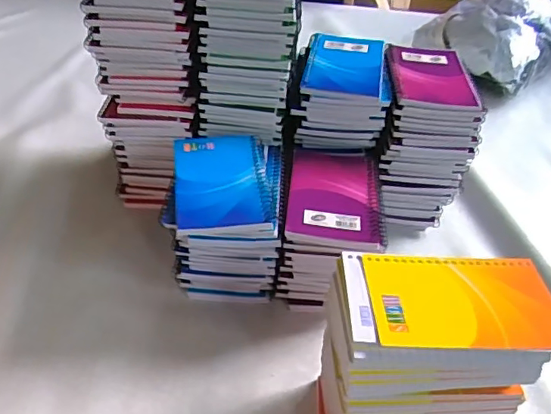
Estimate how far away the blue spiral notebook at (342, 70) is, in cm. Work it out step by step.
Edge pixels: (306, 62), (382, 71)
Physical span ≈ 8.3 cm
Span in the image = √((382 − 306)² + (71 − 62)²) = 77 px
Focal length ≈ 530 px
Depth = focal length × physical span ÷ span in the image = 530 × 8.3 ÷ 77 = 57.1 cm
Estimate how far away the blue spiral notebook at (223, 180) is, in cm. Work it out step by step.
Edge pixels: (221, 136), (221, 234)
Physical span ≈ 9.1 cm
Span in the image = 234 − 136 = 98 px
Depth = focal length × physical span ÷ span in the image = 530 × 9.1 ÷ 98 = 49.2 cm
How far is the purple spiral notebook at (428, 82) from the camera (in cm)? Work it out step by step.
Edge pixels: (387, 46), (482, 109)
Physical span ≈ 12.3 cm
Span in the image = √((482 − 387)² + (109 − 46)²) = 114 px
Depth = focal length × physical span ÷ span in the image = 530 × 12.3 ÷ 114 = 57.2 cm
